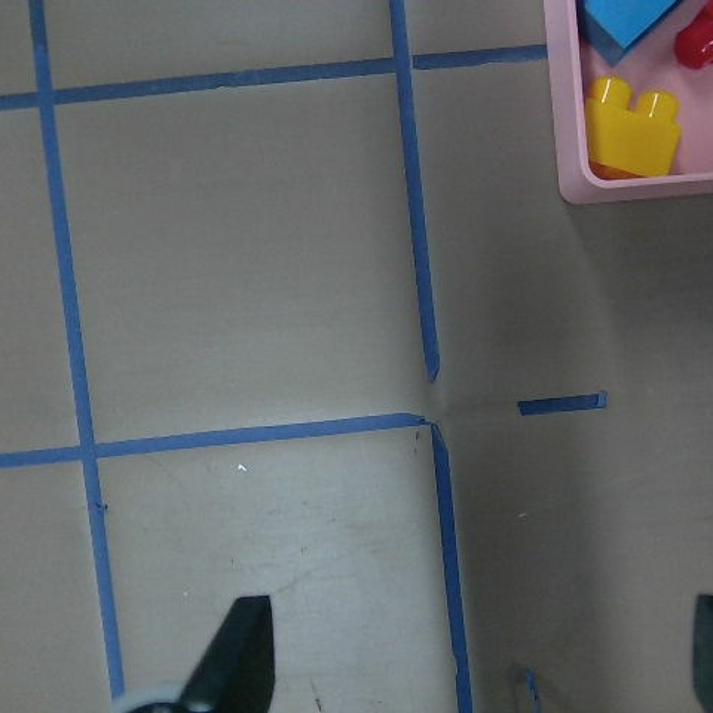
Tell me whether the blue block at (614, 25) is left or right of the end effector.
Right.

Tell me whether the yellow block at (633, 141) is left or right of the end effector.
Right.

How far back from the lens is the blue block at (614, 25)?
16.8 inches.

How far away from the viewer does the yellow block at (633, 141) sit?
17.0 inches.

